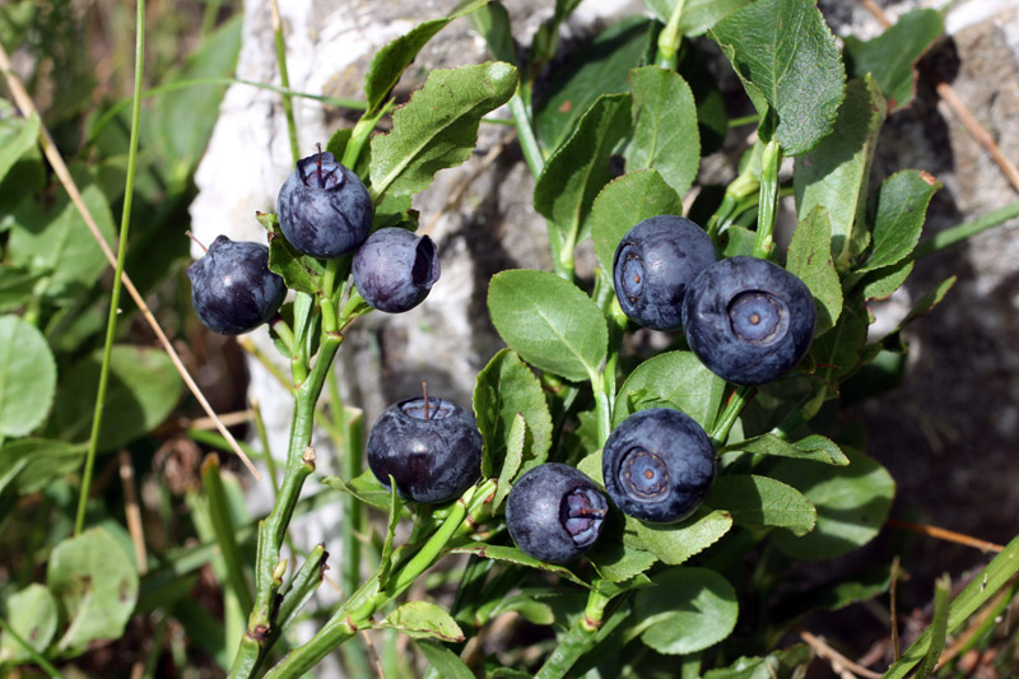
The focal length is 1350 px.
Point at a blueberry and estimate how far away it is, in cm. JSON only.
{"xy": [749, 320], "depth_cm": 8.1}
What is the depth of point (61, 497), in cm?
13.8
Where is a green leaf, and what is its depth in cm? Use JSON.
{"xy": [843, 171], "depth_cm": 9.7}
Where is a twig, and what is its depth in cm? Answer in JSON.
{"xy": [944, 535], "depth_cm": 12.4}
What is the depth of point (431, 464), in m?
0.088
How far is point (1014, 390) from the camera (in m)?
0.138
